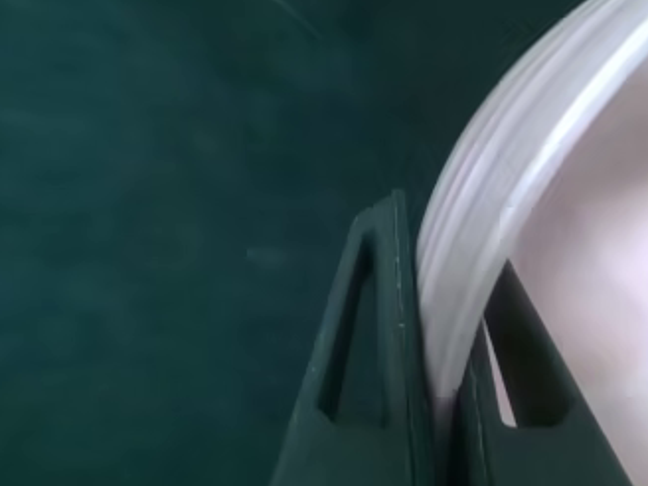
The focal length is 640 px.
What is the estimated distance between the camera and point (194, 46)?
0.166 m

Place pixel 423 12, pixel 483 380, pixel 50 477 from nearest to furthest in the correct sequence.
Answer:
pixel 483 380 < pixel 423 12 < pixel 50 477

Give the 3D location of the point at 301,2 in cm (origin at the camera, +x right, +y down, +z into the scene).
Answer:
(-0.6, -6.1, 16.4)

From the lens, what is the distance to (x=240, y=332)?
18.1cm

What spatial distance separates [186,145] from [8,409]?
0.296ft

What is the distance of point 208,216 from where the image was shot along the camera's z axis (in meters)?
0.175

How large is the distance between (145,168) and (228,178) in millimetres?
22

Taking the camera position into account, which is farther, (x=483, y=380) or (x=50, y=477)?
(x=50, y=477)

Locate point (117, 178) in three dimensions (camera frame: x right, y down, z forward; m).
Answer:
(-0.054, -0.017, 0.172)

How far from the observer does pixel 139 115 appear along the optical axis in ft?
0.555

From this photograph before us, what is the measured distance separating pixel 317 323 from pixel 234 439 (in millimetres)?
43

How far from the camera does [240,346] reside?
18.2cm

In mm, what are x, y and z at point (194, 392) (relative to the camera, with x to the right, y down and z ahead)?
(-36, 42, 185)

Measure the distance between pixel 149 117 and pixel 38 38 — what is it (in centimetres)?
3.2

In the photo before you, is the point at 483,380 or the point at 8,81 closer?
the point at 483,380

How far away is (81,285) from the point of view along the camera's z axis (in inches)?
7.00

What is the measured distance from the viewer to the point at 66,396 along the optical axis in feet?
0.604

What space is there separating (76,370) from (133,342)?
1.8 cm

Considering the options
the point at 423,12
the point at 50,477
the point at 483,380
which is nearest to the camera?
the point at 483,380

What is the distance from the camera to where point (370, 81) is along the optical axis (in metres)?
0.169

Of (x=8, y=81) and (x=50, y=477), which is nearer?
(x=8, y=81)

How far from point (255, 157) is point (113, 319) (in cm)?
5.9

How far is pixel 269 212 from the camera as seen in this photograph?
0.574 ft
